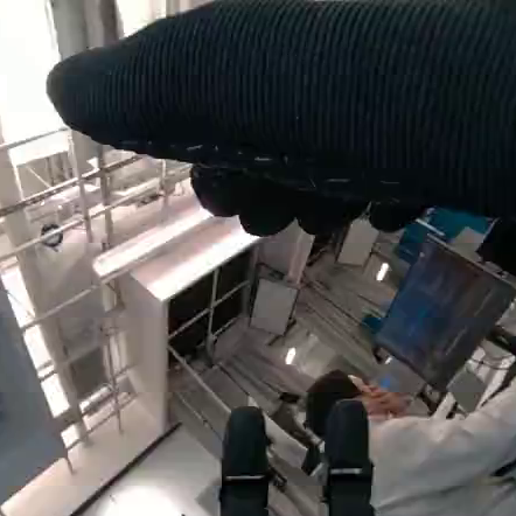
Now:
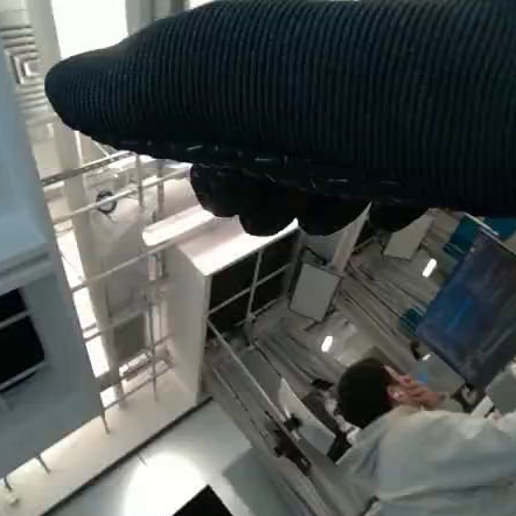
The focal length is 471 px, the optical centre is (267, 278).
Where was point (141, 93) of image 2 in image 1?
on the gripper
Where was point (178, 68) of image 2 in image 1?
on the gripper
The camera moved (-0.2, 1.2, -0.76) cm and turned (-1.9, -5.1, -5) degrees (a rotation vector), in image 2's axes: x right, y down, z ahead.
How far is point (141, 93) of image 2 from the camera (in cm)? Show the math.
In image 1: it moves with the camera, so can't triangulate
Depth ~ 7.6 cm
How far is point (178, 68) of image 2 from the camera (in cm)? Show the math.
In image 1: it moves with the camera, so can't triangulate
Depth ~ 7.2 cm
